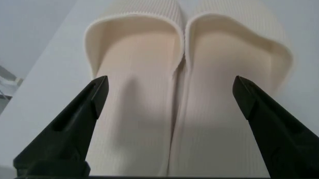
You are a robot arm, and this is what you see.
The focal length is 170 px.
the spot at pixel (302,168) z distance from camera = 65 millimeters
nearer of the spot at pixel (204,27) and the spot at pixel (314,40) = the spot at pixel (204,27)
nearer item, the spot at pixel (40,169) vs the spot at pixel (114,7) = the spot at pixel (40,169)
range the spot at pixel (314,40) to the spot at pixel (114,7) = 240 millimeters
